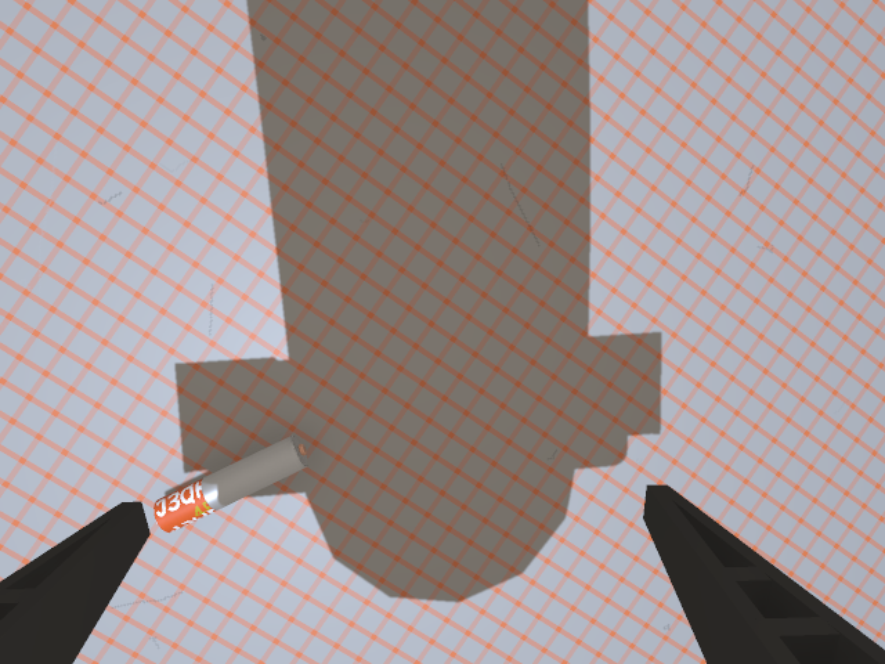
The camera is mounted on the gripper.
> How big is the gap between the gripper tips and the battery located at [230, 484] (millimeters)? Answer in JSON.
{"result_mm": 87}
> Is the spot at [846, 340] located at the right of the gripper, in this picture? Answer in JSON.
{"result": true}
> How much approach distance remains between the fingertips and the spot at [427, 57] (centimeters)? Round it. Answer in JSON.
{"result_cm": 11}
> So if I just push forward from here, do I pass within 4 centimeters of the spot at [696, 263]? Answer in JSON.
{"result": false}
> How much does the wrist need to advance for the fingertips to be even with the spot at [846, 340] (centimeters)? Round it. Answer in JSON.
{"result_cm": 10}
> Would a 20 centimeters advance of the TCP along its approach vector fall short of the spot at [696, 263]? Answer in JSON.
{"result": false}
